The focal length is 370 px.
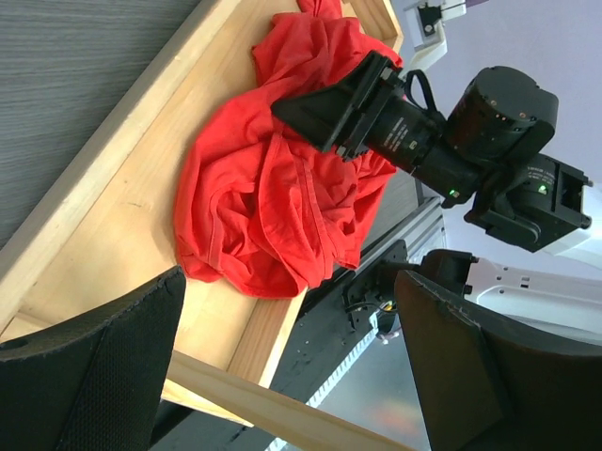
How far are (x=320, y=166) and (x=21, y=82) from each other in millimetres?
274

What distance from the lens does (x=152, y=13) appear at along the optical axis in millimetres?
312

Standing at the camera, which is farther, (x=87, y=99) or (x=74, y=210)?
(x=87, y=99)

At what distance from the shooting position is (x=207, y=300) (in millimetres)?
351

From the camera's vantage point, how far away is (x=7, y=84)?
23.7 cm

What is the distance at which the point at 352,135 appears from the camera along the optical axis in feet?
1.119

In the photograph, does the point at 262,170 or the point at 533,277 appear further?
the point at 533,277

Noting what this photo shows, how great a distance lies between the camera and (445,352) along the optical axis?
10.0 centimetres

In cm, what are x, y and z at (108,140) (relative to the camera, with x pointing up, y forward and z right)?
(5.7, 23.9, -12.6)

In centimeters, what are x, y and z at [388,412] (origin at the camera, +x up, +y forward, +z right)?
(-32.4, 64.3, 15.1)

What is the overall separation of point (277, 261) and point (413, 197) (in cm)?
43.8

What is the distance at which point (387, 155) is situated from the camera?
349 mm

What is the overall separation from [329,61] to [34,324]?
0.354 meters

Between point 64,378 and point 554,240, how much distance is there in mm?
372

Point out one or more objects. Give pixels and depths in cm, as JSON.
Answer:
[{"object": "post", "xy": [282, 409], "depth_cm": 16.5}]

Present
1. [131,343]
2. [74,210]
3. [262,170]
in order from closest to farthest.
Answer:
[131,343] → [74,210] → [262,170]

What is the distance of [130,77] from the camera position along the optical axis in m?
0.298

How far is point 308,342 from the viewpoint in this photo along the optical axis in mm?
473
